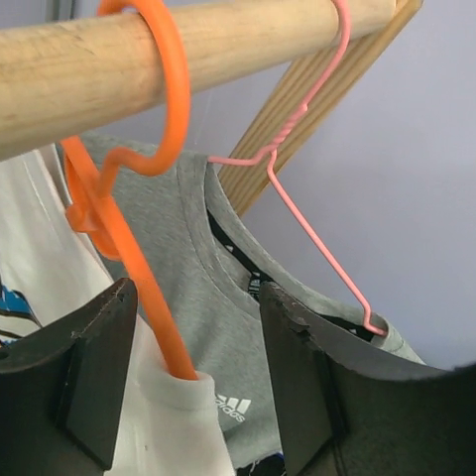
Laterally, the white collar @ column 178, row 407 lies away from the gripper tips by 0.9 cm left.
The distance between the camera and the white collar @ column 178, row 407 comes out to 16.8 cm.
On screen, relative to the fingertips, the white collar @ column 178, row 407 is lower.
